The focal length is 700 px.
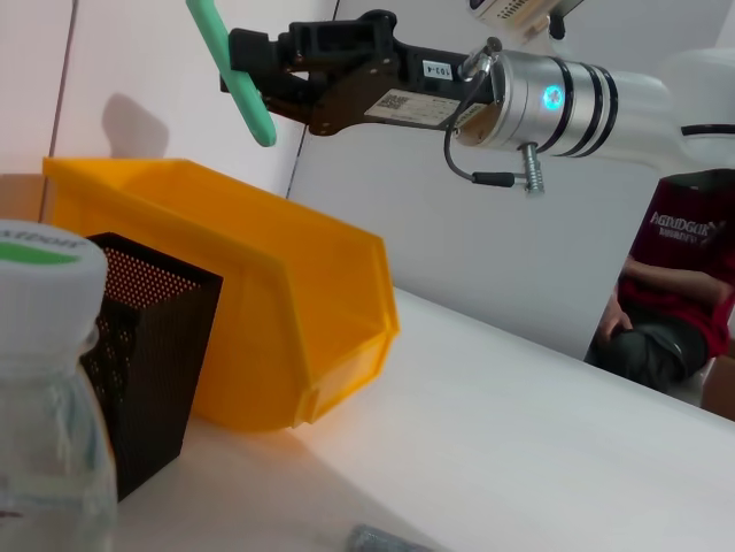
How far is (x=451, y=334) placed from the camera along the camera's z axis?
71.5cm

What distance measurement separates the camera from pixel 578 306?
775 mm

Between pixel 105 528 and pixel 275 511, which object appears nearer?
pixel 105 528

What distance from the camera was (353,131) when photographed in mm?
824

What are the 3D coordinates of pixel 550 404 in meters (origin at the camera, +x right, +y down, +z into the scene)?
(0.168, 0.110, 0.617)

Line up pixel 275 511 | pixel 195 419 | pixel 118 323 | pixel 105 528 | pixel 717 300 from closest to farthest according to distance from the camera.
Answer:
1. pixel 105 528
2. pixel 118 323
3. pixel 275 511
4. pixel 195 419
5. pixel 717 300

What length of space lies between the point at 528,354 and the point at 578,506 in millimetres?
273

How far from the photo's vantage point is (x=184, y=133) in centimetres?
61.6

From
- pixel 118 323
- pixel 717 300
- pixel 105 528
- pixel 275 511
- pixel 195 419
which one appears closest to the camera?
pixel 105 528

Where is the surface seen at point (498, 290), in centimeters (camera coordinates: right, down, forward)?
(15.9, 1.3, 79.8)

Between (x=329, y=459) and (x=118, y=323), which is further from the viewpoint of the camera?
(x=329, y=459)

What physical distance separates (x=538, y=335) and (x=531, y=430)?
0.26 m

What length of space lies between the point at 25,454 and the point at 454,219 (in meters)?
0.69

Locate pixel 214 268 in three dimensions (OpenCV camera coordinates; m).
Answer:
(-0.083, -0.006, 0.399)

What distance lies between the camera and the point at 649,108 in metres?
0.44

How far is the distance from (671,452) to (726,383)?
6.177ft

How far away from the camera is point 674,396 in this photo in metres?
1.81

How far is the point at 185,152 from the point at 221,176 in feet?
0.35

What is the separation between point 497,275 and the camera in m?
0.80

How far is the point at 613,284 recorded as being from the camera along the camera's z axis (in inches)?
29.87

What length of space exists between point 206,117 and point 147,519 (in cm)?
40.1

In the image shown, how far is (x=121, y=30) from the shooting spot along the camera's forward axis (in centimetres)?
49.8
